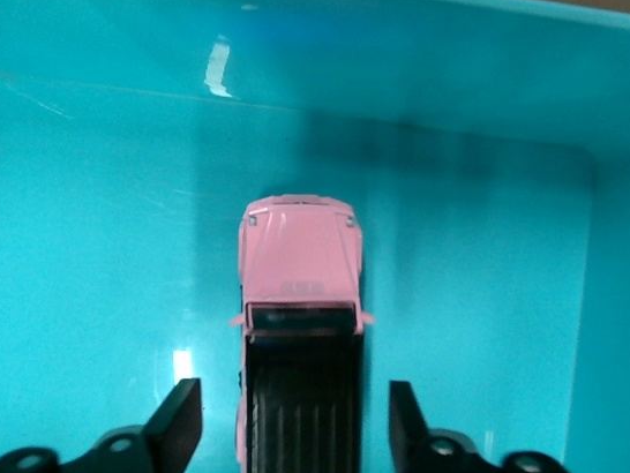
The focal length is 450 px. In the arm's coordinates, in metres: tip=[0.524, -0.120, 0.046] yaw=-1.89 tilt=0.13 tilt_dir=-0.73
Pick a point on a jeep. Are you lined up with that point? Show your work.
Jeep: at (299, 270)
Where the gripper would land: (297, 394)
Offset right in the picture ≈ 0.002 m
Offset up in the picture ≈ 0.046 m
Picture right, in the arm's axes = (cos(yaw), sin(yaw)) = (cos(-1.89), sin(-1.89)) = (-0.314, -0.949)
Picture up, in the arm's axes = (-sin(yaw), cos(yaw)) = (0.949, -0.314)
Move = offset right × picture right + offset up × picture up = 0.002 × (-0.314, -0.949) + 0.046 × (0.949, -0.314) = (0.043, -0.016) m
Target = tip + move = (0.524, -0.120) + (0.043, -0.016) = (0.567, -0.136) m
Distance to move = √(0.043² + (-0.016)²) = 0.046 m
Lined up (within 0.02 m)? 0.046 ≥ 0.02, so no
